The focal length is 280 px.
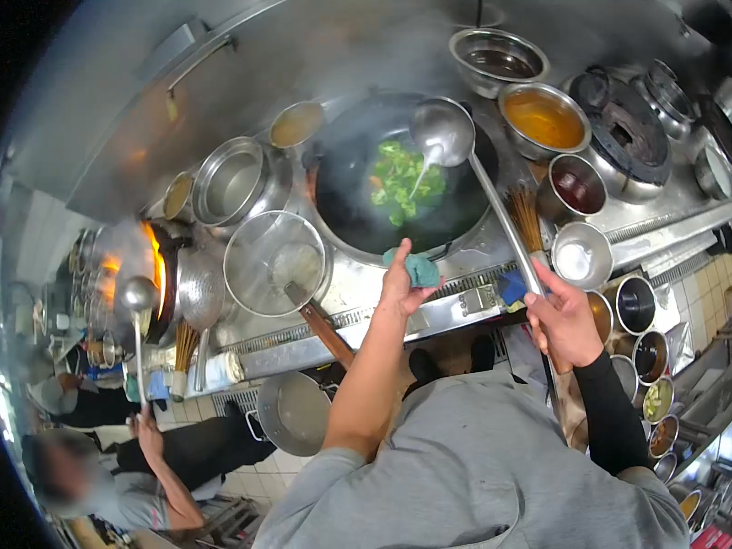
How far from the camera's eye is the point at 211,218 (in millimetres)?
897

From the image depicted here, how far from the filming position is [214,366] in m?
0.738

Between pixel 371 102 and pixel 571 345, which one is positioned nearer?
pixel 571 345

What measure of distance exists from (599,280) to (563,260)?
12.3 centimetres

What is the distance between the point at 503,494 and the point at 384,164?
0.745m

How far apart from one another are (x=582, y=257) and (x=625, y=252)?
0.176m

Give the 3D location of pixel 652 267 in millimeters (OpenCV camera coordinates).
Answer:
(1070, -48, 654)

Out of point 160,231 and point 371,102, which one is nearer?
point 371,102

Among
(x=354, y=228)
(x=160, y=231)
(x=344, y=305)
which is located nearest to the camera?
(x=354, y=228)

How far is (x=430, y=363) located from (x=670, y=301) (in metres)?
1.472

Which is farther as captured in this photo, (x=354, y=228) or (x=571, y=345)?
(x=354, y=228)

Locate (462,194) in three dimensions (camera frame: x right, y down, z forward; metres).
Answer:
(0.233, -0.200, 0.647)

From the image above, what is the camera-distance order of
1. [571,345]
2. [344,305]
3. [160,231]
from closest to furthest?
1. [571,345]
2. [344,305]
3. [160,231]

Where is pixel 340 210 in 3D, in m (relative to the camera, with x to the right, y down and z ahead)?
(-0.064, -0.158, 0.688)

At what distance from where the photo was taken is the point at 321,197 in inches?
27.44

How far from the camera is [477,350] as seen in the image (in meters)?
1.350

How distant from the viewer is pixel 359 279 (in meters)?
0.800

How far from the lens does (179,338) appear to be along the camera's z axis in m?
0.838

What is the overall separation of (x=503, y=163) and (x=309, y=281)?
2.253 ft

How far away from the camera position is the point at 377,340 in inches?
17.69

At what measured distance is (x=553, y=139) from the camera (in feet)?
2.044

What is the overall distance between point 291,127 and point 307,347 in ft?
2.303

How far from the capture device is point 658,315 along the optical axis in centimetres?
82.9
